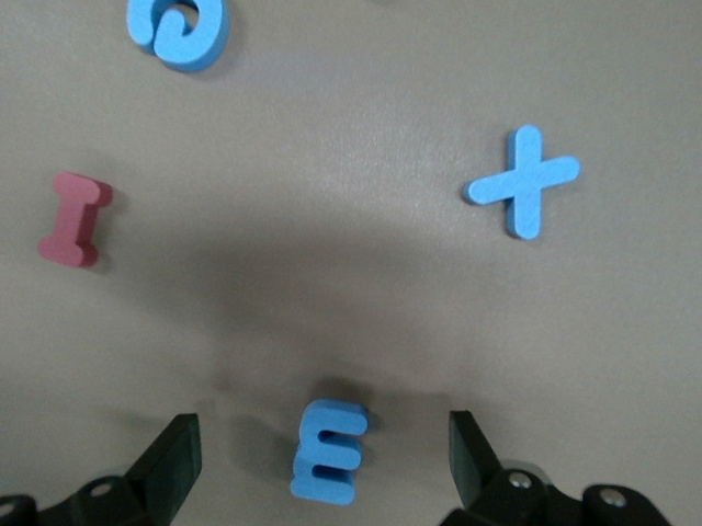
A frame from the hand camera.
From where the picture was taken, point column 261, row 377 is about 158 mm away.
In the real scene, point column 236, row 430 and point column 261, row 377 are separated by 23 mm, point to point.
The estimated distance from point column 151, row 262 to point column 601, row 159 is 165 mm.
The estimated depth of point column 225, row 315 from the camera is 156 mm.
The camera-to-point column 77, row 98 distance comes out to 148 mm.
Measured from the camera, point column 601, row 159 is 148 mm away.
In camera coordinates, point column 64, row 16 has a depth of 145 mm.
